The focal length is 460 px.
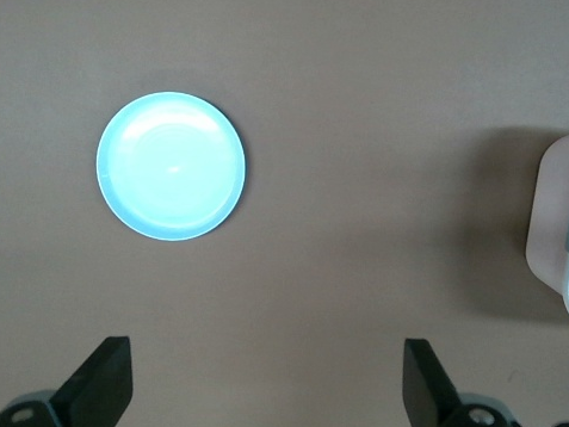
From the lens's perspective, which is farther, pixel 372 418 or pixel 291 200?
pixel 372 418

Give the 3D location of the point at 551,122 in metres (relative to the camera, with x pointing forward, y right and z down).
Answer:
(0.577, 0.343, -0.117)

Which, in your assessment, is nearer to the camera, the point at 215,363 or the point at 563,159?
the point at 563,159

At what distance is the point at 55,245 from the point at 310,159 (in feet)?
1.160

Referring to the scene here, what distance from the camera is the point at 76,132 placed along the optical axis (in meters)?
0.591

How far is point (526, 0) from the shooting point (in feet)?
1.813

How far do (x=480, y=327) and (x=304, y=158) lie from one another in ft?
1.081

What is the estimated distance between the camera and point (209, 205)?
0.598 meters

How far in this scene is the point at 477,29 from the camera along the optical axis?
0.559 meters

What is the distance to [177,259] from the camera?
0.615 m

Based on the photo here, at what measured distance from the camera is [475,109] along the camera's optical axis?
22.67 inches

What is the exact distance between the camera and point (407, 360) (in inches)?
5.83

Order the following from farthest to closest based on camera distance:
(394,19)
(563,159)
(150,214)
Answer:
(150,214), (394,19), (563,159)

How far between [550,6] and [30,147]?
26.88 inches

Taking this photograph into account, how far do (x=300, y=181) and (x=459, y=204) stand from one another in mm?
211

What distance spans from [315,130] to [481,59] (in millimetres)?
228

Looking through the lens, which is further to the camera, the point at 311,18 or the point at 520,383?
the point at 520,383

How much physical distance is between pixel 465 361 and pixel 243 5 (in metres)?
0.553

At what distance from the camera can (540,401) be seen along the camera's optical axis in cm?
64.0

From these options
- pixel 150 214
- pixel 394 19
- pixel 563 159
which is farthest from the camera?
pixel 150 214

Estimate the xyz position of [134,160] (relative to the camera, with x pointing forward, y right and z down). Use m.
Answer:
(0.591, -0.192, -0.068)

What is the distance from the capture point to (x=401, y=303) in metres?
0.620

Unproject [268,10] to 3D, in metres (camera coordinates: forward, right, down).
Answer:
(0.561, -0.019, -0.252)
